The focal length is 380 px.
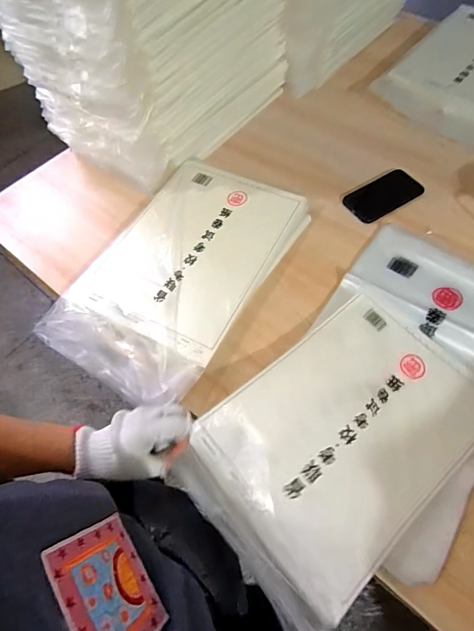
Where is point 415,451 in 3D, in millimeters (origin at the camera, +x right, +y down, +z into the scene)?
(235, 178, 505)

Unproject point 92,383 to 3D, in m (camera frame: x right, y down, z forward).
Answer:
(-0.549, 0.260, 1.461)

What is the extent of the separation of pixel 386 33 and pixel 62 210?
95.0 cm

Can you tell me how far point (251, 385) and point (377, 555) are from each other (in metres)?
0.250

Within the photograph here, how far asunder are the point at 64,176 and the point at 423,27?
100.1 centimetres

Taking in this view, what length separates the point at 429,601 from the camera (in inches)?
17.71

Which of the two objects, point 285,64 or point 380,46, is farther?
point 380,46

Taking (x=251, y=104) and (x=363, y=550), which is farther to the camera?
(x=251, y=104)

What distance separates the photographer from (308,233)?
707mm

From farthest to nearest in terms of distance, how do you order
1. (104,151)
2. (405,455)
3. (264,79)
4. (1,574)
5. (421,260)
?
(264,79) → (104,151) → (421,260) → (405,455) → (1,574)

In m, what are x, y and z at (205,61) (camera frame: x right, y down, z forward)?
(-0.056, -0.449, 0.679)

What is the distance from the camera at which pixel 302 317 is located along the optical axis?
0.637 metres

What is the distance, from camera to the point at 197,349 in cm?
58.2

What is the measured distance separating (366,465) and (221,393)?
22.1 cm

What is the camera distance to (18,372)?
4.979ft

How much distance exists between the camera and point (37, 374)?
150.8cm

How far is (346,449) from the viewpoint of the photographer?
51.4cm

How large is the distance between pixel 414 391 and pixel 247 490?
27.1 centimetres

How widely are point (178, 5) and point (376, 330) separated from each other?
0.565 metres

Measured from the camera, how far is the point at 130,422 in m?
0.439

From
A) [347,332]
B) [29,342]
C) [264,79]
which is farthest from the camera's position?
[29,342]

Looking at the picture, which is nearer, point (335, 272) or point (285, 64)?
point (335, 272)

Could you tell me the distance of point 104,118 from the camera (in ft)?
2.143
